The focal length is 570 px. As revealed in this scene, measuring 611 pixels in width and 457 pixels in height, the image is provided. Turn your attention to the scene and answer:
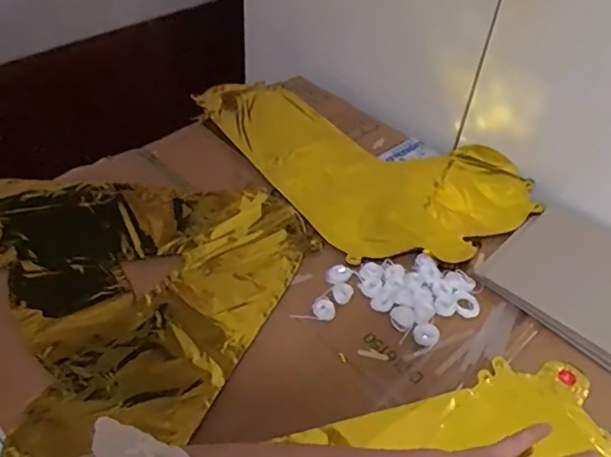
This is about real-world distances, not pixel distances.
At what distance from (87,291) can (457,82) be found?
0.512 meters

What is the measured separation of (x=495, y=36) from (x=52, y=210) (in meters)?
0.522

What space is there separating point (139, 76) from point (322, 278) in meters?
0.644

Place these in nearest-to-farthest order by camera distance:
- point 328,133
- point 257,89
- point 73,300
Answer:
point 73,300
point 328,133
point 257,89

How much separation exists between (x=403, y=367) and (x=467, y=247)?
6.49 inches

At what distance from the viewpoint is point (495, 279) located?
0.591 m

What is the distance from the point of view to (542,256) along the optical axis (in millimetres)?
615

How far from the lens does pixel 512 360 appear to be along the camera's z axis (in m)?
0.517

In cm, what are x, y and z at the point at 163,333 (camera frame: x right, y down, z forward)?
(-12.7, 9.3, 50.5)

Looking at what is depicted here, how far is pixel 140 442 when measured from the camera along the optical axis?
0.324 metres

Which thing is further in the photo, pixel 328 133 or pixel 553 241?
pixel 328 133

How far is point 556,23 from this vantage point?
0.602 meters

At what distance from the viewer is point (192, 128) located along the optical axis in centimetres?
75.1

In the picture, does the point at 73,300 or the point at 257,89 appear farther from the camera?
the point at 257,89

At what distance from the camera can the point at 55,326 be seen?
1.678ft

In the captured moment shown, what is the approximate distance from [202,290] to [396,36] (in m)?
0.669

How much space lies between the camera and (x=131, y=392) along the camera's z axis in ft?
1.559

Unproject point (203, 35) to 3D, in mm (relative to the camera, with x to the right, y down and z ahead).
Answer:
(-186, -351, 1057)

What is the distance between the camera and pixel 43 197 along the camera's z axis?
0.633 m

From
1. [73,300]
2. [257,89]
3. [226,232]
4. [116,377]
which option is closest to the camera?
[116,377]

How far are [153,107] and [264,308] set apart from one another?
2.313 ft

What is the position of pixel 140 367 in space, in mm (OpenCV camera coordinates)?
(-141, 119, 486)
